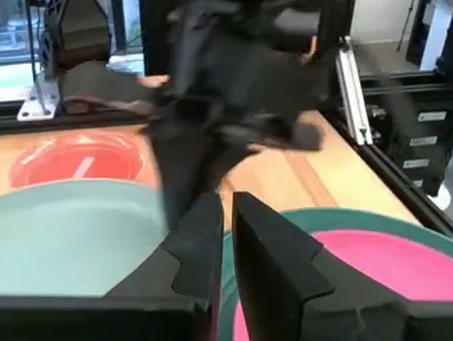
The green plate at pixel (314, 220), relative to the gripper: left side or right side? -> right
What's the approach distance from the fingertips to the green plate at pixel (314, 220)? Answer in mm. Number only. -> 227
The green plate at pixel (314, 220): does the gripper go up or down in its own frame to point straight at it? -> down
